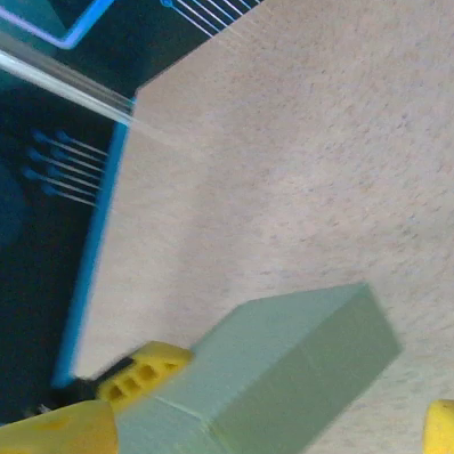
Query: how far ahead along the gripper direction is the paper box at x=283, y=395
Options: 7.8 centimetres | 35.2 centimetres | 16.5 centimetres | 74.9 centimetres
Result: 7.8 centimetres
Query: How far laterally do the gripper fingers have to travel to be aligned with the paper box at x=283, y=395?
Result: Right by 0.8 centimetres.
